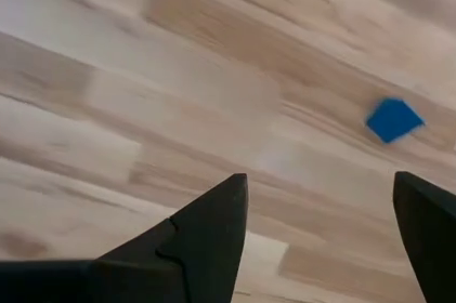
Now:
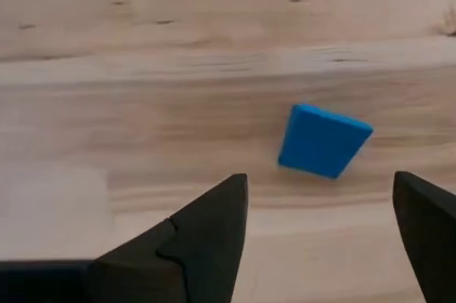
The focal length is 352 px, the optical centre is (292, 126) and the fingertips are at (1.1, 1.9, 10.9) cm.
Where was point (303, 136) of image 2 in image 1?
[386, 113]
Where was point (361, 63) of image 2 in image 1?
[425, 93]
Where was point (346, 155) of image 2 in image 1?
[402, 133]
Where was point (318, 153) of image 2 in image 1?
[389, 124]
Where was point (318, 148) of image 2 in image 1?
[391, 124]
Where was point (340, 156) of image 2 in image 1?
[399, 132]
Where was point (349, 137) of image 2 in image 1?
[410, 122]
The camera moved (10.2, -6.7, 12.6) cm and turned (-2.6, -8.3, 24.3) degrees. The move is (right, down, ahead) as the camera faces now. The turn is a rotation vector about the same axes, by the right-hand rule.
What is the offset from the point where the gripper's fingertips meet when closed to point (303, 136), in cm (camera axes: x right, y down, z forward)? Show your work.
Match in image 1: (386, 113)
Lens distortion: small
With the camera's turn undone = (386, 113) rotated by (2.6, 8.3, -24.3) degrees = (424, 46)
Disparity in x = 424 - 303 = 121 px
Pixels from centre = 424 - 292 = 132 px
Depth = (focal length × move right - pixels from centre × move ahead) / disparity = (352 × 10.2 - 132 × 12.6) / 121 = (3590.4 - 1663.2) / 121 = 1927.2 / 121 = 15.9 cm
Right of the camera = (x - centre x) × depth / focal length = (303 - 292) × 15.9 / 352 = 0.5 cm
Down from the camera = (y - centre y) × depth / focal length = (136 - 126) × 15.9 / 352 = 0.5 cm
From the fingertips = (right, down, depth) - fingertips = (0.5, 0.5, 15.9) - (1.1, 1.9, 10.9) = (-0.6, -1.4, 5.0) cm
Between the fingers? no
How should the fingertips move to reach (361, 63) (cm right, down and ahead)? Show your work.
Match in image 1: (425, 93)
Lens distortion: small
With the camera's turn undone = (425, 93) rotated by (2.6, 8.3, -24.3) degrees = (455, 8)
Disparity in x = 455 - 361 = 94 px
Pixels from centre = 455 - 292 = 163 px
Depth = (focal length × move right - pixels from centre × move ahead) / disparity = (352 × 10.2 - 163 × 12.6) / 94 = (3590.4 - 2053.8) / 94 = 1536.6 / 94 = 16.3 cm
Right of the camera = (x - centre x) × depth / focal length = (361 - 292) × 16.3 / 352 = 3.2 cm
Down from the camera = (y - centre y) × depth / focal length = (63 - 126) × 16.3 / 352 = -2.9 cm
From the fingertips = (right, down, depth) - fingertips = (3.2, -2.9, 16.3) - (1.1, 1.9, 10.9) = (2.1, -4.8, 5.4) cm
Between the fingers? no
